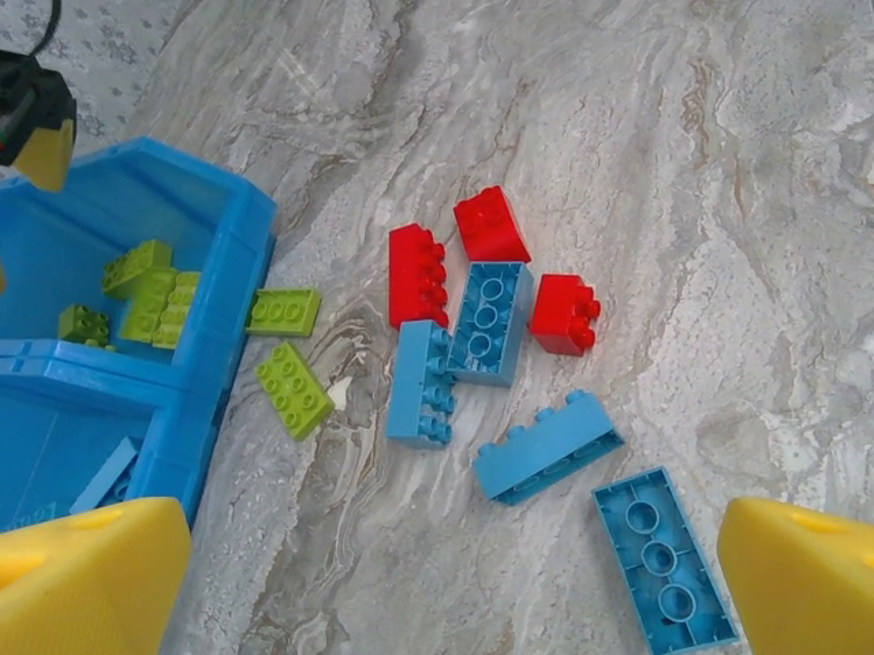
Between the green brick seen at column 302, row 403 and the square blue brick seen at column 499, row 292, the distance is 13.9 centimetres.
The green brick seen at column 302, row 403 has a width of 3.2 centimetres.
